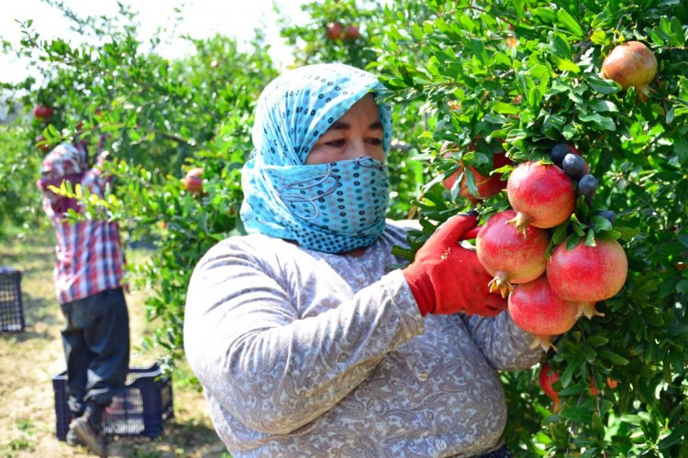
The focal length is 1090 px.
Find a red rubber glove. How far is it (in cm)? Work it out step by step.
Position in the image: (451, 274)
Opposite edges: (434, 234), (470, 314)
Span in pixels = √((470 − 434)² + (314 − 234)²) = 88 px
Actual span ≈ 13.2 cm
Distance from the camera = focal length × actual span / span in pixels = 1090 × 13.2 / 88 = 163.5 cm
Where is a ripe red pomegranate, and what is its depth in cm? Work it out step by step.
Position in the image: (511, 252)
Opposite edges: (491, 218), (527, 281)
Span in pixels = √((527 − 491)² + (281 − 218)²) = 73 px
Actual span ≈ 9.9 cm
Distance from the camera = focal length × actual span / span in pixels = 1090 × 9.9 / 73 = 147.8 cm
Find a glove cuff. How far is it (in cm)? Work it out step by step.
Position in the image: (421, 289)
Opposite edges: (413, 269), (431, 312)
Span in pixels = √((431 − 413)² + (312 − 269)²) = 47 px
Actual span ≈ 7.0 cm
Distance from the camera = focal length × actual span / span in pixels = 1090 × 7.0 / 47 = 162.3 cm
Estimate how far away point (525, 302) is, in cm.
152.1
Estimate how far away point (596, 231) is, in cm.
143.3
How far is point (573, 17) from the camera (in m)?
1.589
